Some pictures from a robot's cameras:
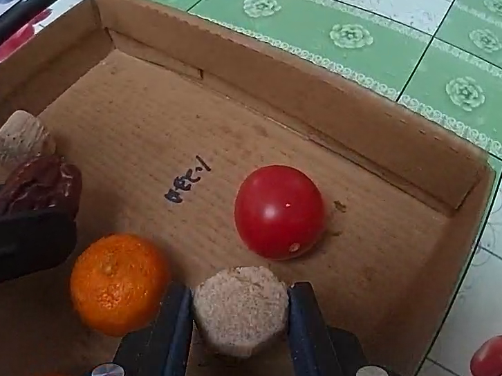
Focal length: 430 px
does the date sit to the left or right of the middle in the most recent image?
left

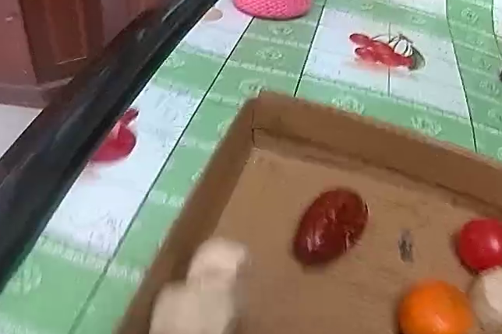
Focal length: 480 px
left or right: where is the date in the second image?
right

